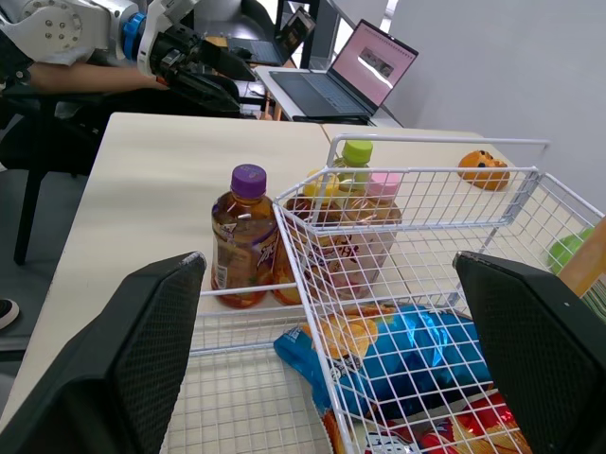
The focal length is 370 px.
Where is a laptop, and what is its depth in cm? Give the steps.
Position in the image: (373, 61)
Opposite edges: (299, 107), (406, 45)
Size in pixels = sqrt((406 - 299)^2 + (107 - 45)^2) = 124 px
Physical size ≈ 33.8 cm
Depth = focal length * physical size / size in pixels = 370 * 33.8 / 124 = 100.9 cm
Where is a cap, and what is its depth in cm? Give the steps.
Position in the image: (249, 177)
Opposite edges: (231, 181), (266, 181)
Size in pixels = 266 - 231 = 35 px
Physical size ≈ 2.8 cm
Depth = focal length * physical size / size in pixels = 370 * 2.8 / 35 = 29.6 cm
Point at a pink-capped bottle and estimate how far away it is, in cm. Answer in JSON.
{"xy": [365, 253], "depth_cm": 34.2}
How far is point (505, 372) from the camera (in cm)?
8.0
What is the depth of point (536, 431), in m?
0.070
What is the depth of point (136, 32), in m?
0.370
